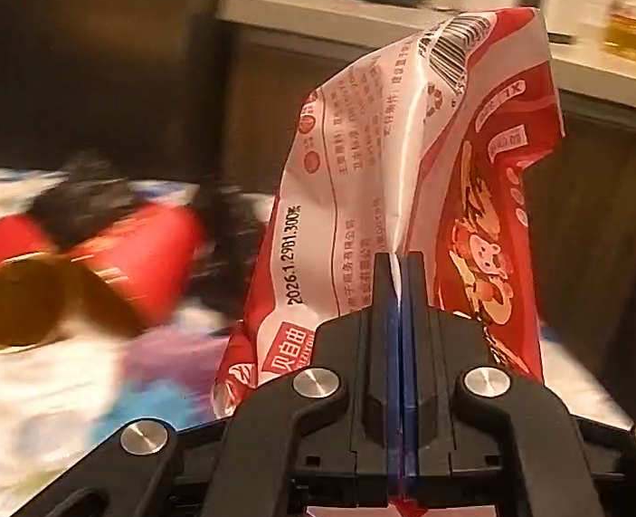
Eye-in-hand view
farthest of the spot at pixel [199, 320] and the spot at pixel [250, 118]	The spot at pixel [250, 118].
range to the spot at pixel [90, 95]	96.1 centimeters.
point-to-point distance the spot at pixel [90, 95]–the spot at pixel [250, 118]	31.3 centimeters.
